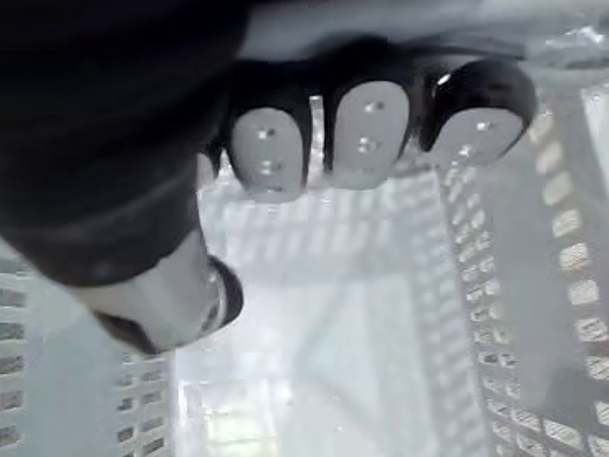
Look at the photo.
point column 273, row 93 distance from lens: 0.082m
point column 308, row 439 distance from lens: 0.331m
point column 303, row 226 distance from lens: 0.375m
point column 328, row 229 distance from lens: 0.374m
